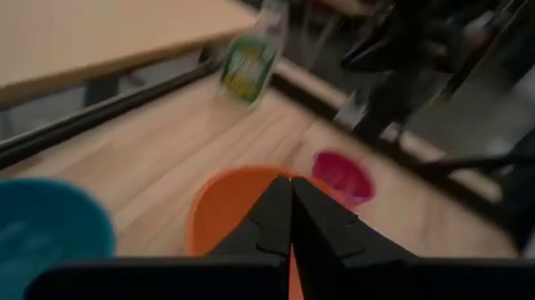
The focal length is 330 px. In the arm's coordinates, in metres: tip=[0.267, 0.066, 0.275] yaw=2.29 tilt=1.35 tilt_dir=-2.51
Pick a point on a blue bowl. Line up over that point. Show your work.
Blue bowl: at (23, 225)
Going straight down, the gripper lands: below the image
Error right in the image ≈ -0.169 m
Error up in the image ≈ 0.138 m
Image right, in the arm's axes = (cos(yaw), sin(yaw)) = (cos(2.29), sin(2.29)) = (-0.659, 0.752)
Image up, in the arm's axes = (-sin(yaw), cos(yaw)) = (-0.752, -0.659)
Move = error right · image right + error up · image up = -0.169 · (-0.659, 0.752) + 0.138 · (-0.752, -0.659) = (0.008, -0.218) m
New position = tip + move = (0.267, 0.066) + (0.008, -0.218) = (0.275, -0.152) m
Length of the move = √(0.008² + (-0.218)²) = 0.218 m
Lined up before the move (within 0.02 m)? 0.218 ≥ 0.02, so no
